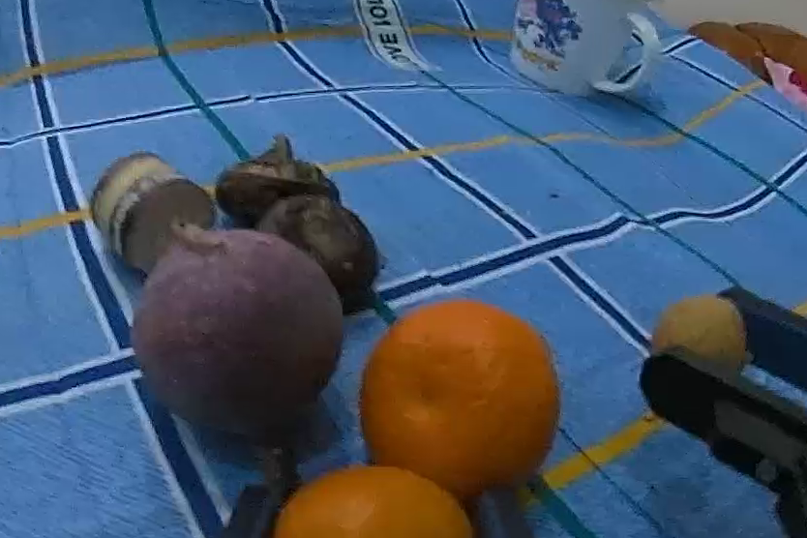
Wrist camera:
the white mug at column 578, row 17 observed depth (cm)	33.9
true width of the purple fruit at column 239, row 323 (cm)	4.6
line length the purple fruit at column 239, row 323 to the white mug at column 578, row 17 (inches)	14.0
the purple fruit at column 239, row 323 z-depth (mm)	118
